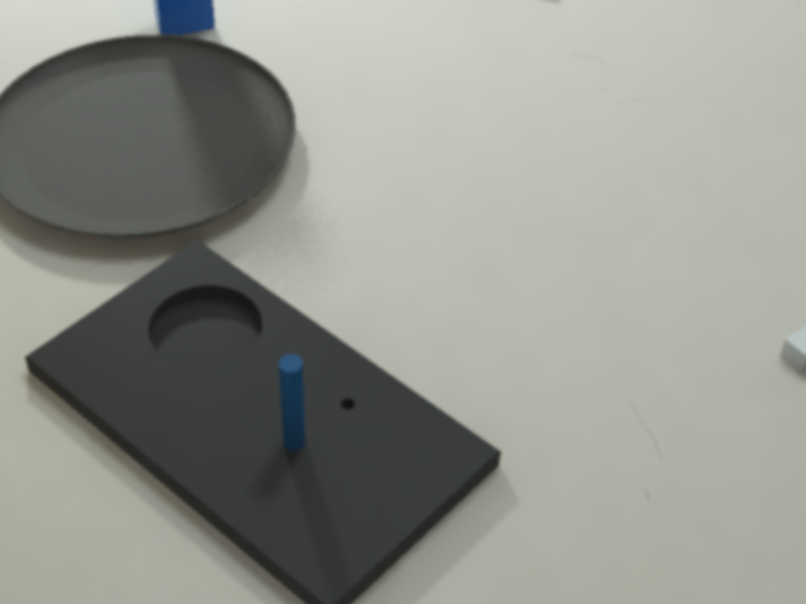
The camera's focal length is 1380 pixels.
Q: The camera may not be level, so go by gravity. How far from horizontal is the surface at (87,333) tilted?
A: approx. 0°
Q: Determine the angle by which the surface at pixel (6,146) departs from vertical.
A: approx. 72°
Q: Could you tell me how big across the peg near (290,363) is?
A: approx. 0.3 inches
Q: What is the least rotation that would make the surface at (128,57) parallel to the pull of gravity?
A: approx. 70°
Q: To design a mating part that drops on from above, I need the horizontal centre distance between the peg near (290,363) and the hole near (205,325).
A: approx. 2.6 inches
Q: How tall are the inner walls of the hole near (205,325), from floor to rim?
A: approx. 0.3 inches
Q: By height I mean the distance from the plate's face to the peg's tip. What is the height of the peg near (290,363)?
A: approx. 1.7 inches
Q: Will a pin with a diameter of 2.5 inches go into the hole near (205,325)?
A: no
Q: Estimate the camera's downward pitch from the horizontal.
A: approx. 46°
